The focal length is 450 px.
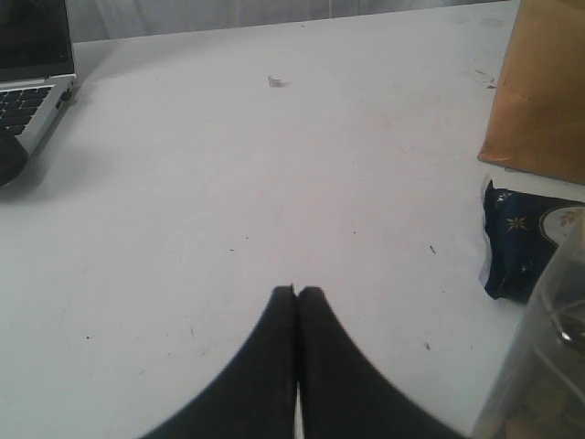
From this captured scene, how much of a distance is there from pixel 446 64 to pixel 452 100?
0.291ft

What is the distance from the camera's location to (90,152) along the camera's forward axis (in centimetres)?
44.0

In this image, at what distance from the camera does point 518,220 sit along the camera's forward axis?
283 mm

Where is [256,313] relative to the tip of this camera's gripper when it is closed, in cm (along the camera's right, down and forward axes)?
(-2.3, 3.9, 15.9)

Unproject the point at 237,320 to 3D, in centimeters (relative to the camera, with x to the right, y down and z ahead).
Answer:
(-3.3, 7.5, 27.6)

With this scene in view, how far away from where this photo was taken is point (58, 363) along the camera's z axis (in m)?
0.263

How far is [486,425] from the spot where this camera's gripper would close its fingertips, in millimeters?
145

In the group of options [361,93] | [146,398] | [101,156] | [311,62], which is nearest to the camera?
[146,398]

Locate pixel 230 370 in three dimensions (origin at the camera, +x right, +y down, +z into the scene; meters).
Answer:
(-0.010, 0.029, 0.077)

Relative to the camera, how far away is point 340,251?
313 mm

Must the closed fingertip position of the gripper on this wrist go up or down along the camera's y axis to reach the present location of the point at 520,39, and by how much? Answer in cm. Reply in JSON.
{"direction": "up", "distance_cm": 14.3}

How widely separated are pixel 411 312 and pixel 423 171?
14.6 centimetres

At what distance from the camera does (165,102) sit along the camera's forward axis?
20.15 inches

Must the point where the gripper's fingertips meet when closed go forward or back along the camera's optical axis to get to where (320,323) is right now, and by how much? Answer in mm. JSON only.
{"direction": "back", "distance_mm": 25}

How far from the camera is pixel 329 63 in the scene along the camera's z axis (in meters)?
0.562

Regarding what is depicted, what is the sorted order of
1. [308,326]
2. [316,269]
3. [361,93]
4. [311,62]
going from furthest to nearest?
[311,62]
[361,93]
[316,269]
[308,326]

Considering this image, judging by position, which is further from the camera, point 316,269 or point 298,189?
point 298,189

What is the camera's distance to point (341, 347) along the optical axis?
85 millimetres

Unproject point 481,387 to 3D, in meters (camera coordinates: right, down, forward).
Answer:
(0.097, 0.097, 0.233)

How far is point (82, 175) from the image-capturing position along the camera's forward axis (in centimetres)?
41.0

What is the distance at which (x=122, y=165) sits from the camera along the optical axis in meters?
0.419

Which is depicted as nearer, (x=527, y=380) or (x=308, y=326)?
(x=308, y=326)

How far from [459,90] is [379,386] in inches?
18.31

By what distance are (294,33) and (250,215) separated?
397mm

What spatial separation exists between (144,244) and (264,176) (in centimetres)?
11.5

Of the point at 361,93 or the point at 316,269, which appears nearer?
the point at 316,269

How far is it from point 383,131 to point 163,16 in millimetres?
496
